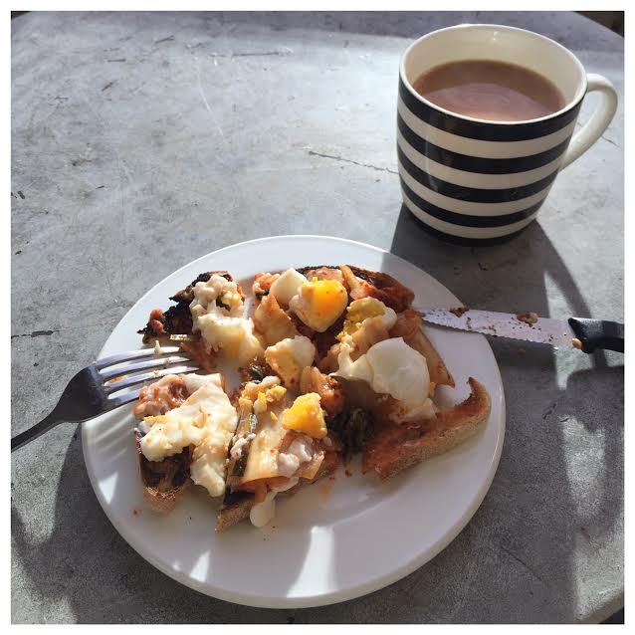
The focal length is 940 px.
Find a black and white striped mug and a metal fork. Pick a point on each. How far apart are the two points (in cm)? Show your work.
Black and white striped mug: at (489, 151), depth ≈ 50.3 cm
Metal fork: at (108, 386), depth ≈ 48.1 cm
Difference in the image plane ≈ 23.5 cm
Depth difference = 50.3 - 48.1 = 2.2 cm
Total distance = √(difference in the image plane² + depth difference²) = √(23.5² + 2.2²) = 23.6 cm
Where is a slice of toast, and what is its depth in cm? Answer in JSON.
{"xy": [426, 435], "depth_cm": 45.6}
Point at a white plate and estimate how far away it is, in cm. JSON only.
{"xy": [323, 514], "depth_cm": 45.0}
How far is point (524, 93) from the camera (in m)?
0.539
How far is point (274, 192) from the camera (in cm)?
64.4
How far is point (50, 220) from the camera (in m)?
0.631
